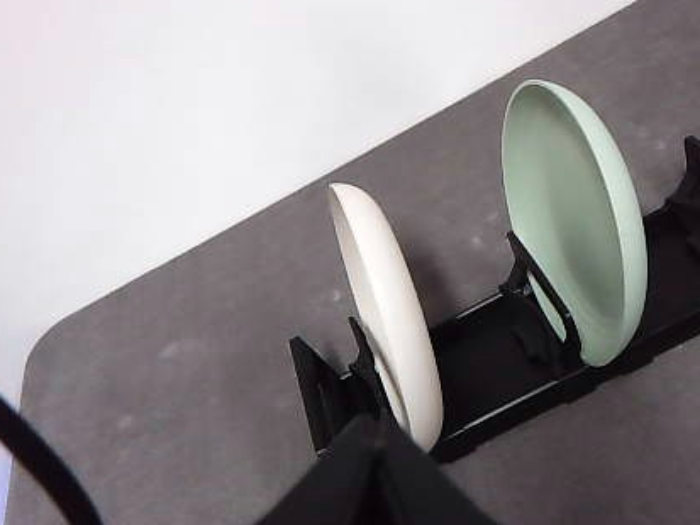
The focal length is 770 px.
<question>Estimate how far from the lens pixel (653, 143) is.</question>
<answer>69.1 cm from the camera.</answer>
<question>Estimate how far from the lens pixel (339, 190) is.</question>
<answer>49.5 cm from the camera.</answer>
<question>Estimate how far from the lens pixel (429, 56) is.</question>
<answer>84.1 cm from the camera.</answer>
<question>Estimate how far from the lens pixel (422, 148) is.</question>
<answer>84.7 cm from the camera.</answer>
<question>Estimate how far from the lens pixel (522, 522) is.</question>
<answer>50.7 cm from the camera.</answer>
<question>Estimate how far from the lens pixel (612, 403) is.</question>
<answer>53.7 cm from the camera.</answer>
